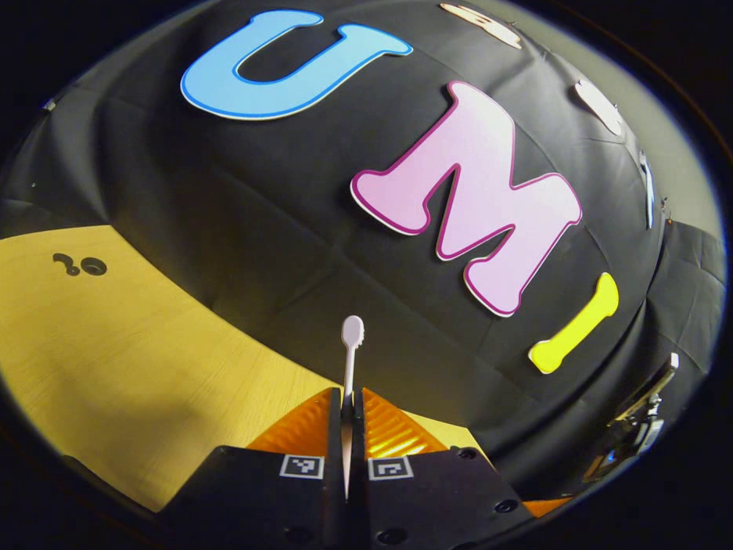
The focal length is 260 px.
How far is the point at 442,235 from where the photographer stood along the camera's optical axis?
332 millimetres

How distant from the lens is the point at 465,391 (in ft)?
1.488

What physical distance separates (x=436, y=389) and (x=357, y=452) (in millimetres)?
438

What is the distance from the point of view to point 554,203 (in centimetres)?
32.9

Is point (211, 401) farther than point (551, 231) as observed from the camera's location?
No

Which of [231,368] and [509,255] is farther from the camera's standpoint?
[509,255]

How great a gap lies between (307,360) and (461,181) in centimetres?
41.0

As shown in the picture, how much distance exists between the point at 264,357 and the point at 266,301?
0.115 meters

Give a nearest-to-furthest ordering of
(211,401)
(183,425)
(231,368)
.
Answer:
(183,425) < (211,401) < (231,368)

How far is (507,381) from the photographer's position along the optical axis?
17.87 inches

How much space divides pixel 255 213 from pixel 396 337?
302 mm

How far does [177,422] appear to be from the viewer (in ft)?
0.534

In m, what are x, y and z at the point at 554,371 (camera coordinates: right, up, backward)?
(0.491, -0.274, -0.465)

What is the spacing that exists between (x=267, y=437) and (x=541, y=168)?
497mm

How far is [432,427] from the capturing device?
461 millimetres

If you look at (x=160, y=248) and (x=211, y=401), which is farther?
(x=160, y=248)

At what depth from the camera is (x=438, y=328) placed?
1.270 ft

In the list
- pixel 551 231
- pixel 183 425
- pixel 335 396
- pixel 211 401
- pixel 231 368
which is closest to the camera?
pixel 335 396

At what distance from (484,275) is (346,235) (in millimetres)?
220

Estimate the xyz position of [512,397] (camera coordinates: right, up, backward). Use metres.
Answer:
(0.374, -0.346, -0.482)

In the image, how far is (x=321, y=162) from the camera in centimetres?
28.9

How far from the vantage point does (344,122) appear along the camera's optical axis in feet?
0.887

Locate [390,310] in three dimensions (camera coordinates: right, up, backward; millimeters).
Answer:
(37, -60, -371)
